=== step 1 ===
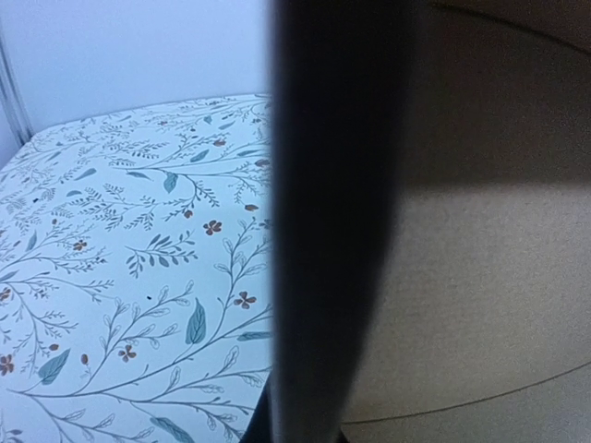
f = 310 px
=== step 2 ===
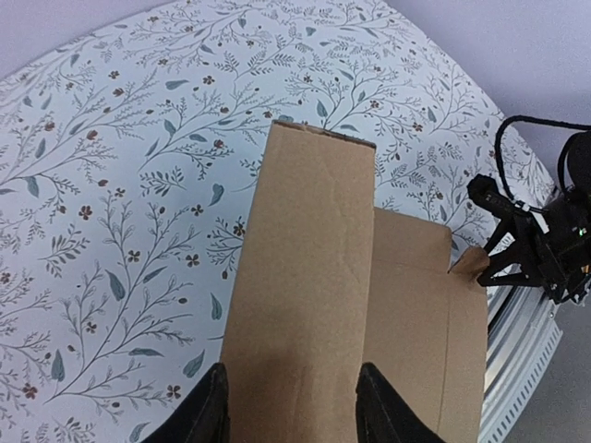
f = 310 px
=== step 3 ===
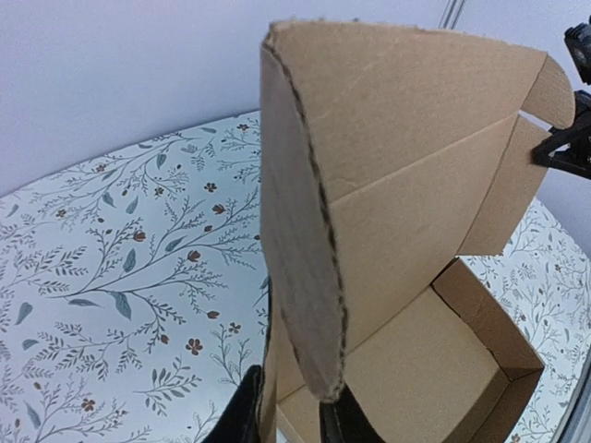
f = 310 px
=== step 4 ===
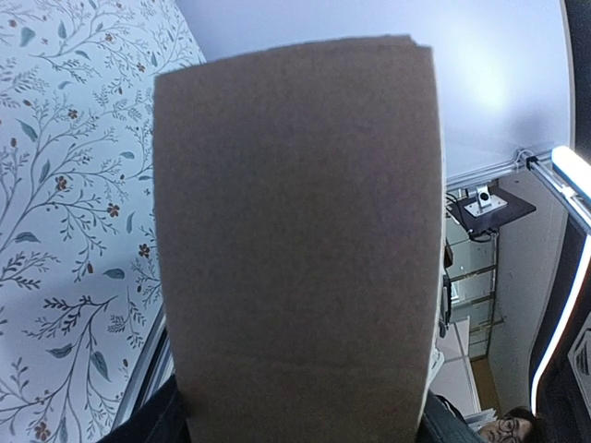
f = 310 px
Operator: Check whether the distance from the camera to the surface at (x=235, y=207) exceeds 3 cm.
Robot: yep
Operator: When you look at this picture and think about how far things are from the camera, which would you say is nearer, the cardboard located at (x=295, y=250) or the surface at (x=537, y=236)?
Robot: cardboard located at (x=295, y=250)
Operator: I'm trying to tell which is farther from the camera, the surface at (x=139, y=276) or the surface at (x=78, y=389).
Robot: surface at (x=139, y=276)
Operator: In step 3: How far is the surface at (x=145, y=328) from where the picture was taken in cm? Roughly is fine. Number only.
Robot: 29
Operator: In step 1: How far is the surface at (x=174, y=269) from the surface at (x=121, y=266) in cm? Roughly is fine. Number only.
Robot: 5
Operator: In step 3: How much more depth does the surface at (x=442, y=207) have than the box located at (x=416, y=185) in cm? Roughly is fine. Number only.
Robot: 5
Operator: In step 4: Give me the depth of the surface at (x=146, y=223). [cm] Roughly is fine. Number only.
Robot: 37
